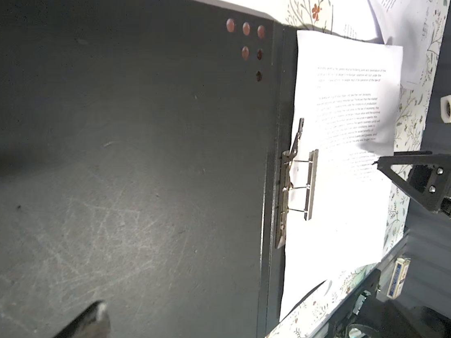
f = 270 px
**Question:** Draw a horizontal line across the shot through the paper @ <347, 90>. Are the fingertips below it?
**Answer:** yes

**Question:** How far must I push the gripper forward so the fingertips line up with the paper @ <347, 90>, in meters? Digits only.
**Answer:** 0.261

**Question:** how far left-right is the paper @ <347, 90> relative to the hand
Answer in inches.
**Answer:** right 5.0

